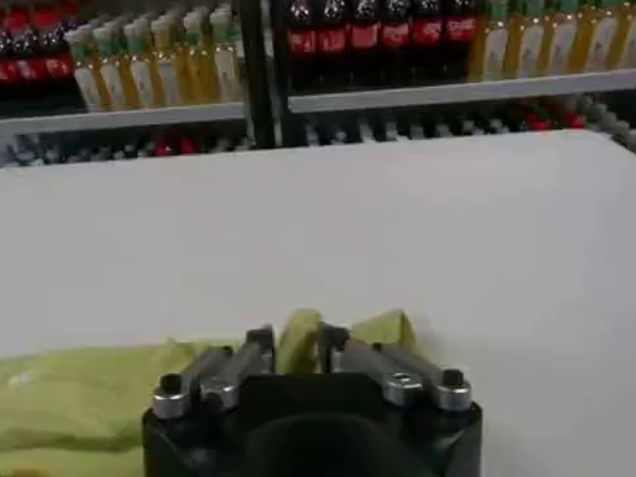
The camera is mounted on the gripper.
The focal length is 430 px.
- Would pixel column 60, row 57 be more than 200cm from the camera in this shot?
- No
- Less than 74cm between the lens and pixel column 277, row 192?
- Yes
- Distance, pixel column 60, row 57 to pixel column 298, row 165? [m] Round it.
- About 0.85m, straight-line.
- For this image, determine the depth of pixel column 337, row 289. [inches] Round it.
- Looks like 14in.
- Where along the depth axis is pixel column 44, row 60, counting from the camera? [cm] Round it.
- Pixel column 44, row 60 sits about 103cm away.
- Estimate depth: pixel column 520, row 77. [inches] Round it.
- The camera is 41in from pixel column 520, row 77.
